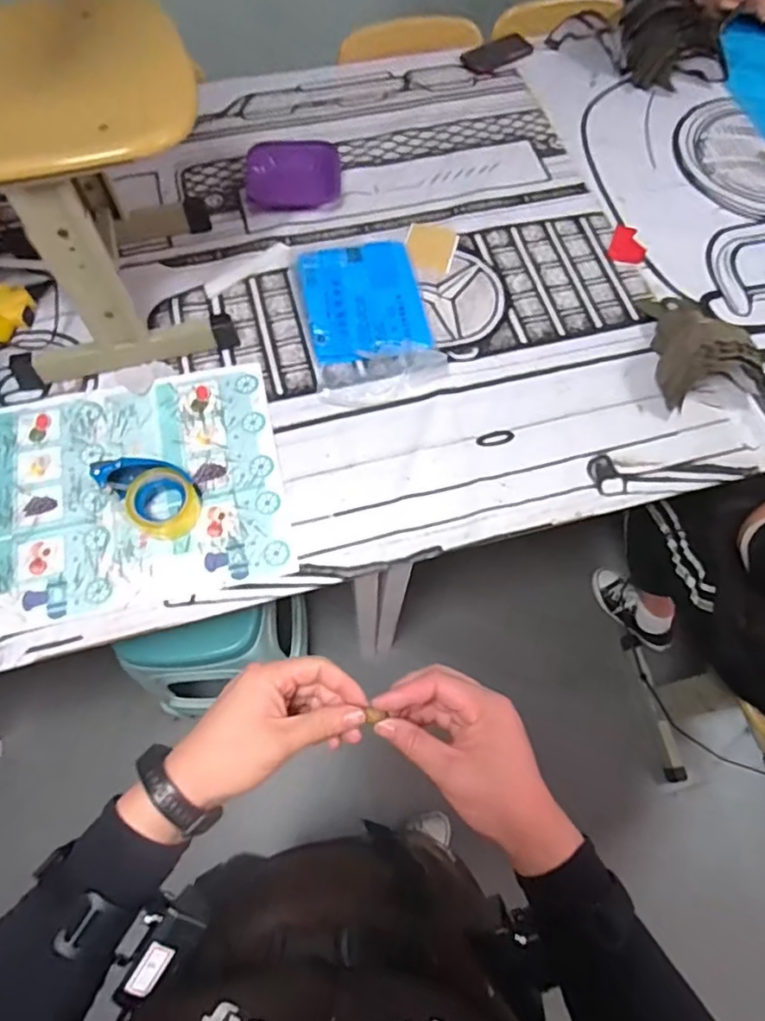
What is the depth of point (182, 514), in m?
0.917
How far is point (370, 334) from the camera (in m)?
1.120
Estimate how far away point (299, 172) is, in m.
1.248
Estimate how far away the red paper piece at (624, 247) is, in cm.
122.7
